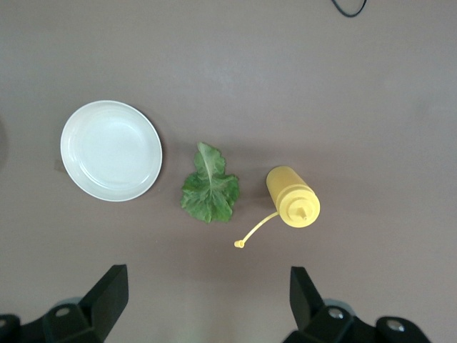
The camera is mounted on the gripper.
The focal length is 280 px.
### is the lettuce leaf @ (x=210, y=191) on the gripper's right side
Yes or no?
No

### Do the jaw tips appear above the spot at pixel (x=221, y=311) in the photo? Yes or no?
Yes

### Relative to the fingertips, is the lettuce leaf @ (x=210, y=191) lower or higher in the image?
Higher

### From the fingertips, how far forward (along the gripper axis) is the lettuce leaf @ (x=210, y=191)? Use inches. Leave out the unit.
15.6

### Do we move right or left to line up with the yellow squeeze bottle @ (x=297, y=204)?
right

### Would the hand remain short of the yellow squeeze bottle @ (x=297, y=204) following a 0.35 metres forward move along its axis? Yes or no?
No

